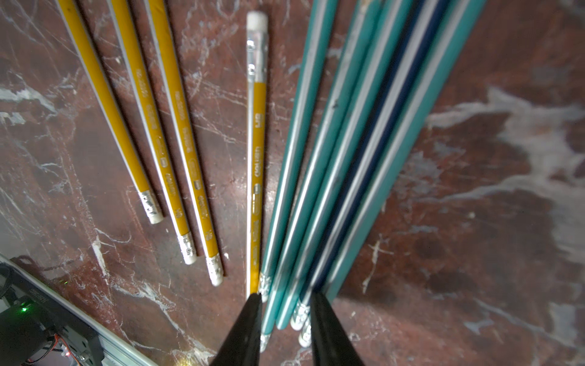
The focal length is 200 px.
**Point 389,334 is how far from the camera? Answer in a sentence.**
The scene depth at point 389,334 is 97 millimetres.

**Point 134,240 is how far from the camera? Answer in a sentence.**
The scene depth at point 134,240 is 150 millimetres.

**Point 349,278 is how far from the camera? Answer in a sentence.**
The scene depth at point 349,278 is 95 millimetres.

**Point 433,163 is how far from the camera? Answer in a sentence.**
The scene depth at point 433,163 is 68 millimetres.

